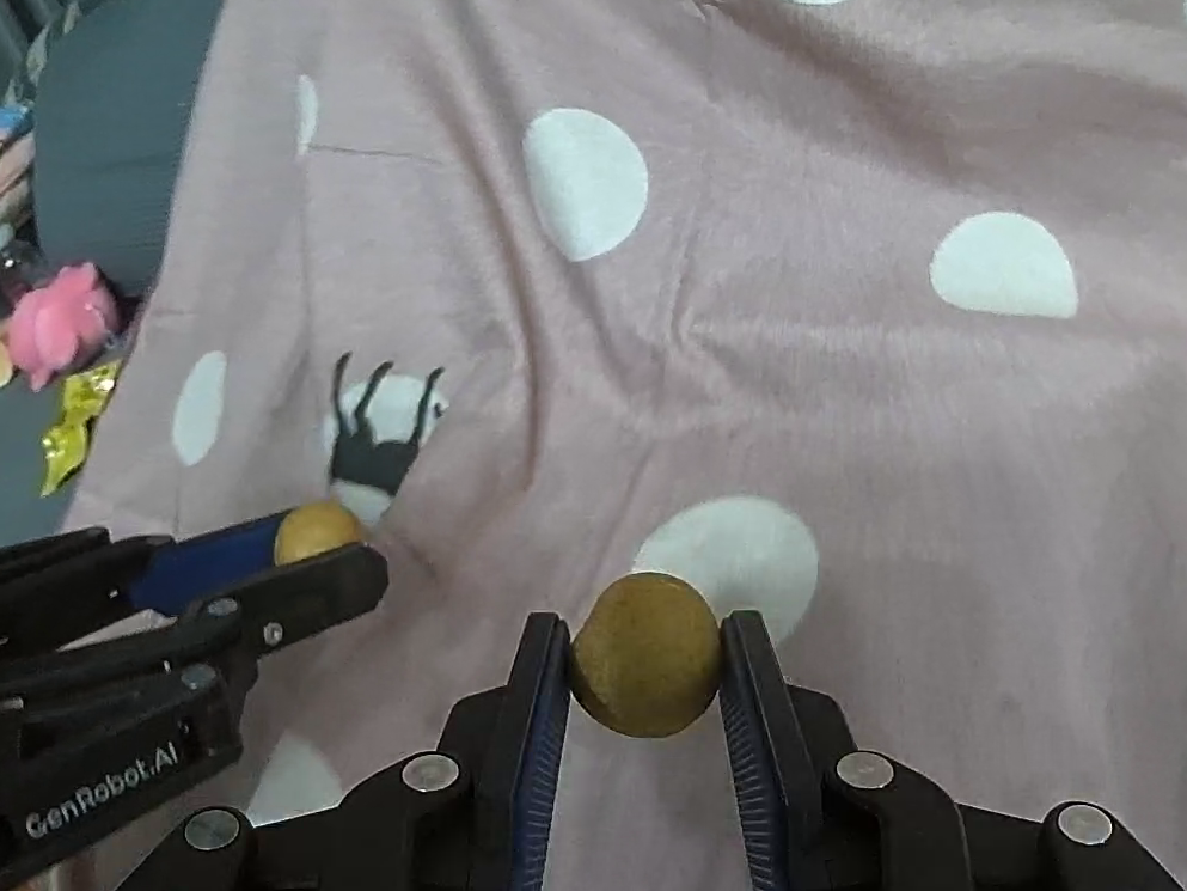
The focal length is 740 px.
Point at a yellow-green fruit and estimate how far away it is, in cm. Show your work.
Location: (644, 672)
Edge pixels: (611, 727), (689, 586)
Size in pixels = sqrt((689 - 611)^2 + (727 - 586)^2) = 161 px
True size: about 2.6 cm
Depth = focal length * true size / size in pixels = 740 * 2.6 / 161 = 12.0 cm
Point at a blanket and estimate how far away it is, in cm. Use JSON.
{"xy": [923, 144], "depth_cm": 29.0}
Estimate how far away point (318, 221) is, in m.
0.33
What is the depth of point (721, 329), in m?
0.31
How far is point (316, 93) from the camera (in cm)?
33.1
